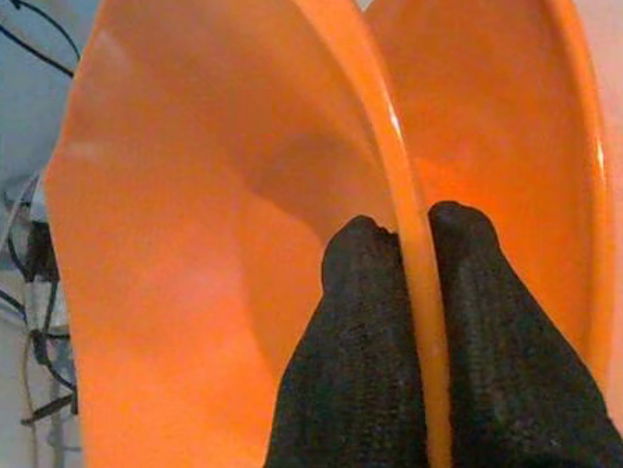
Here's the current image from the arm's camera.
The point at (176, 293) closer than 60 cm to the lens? Yes.
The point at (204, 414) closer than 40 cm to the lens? Yes.
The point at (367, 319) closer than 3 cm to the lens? No.
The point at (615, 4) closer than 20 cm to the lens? Yes.
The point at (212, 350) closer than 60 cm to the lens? Yes.
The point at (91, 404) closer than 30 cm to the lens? Yes.
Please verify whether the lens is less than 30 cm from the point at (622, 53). Yes.
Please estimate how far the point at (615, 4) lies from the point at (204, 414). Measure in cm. It comes to 19.7 cm.
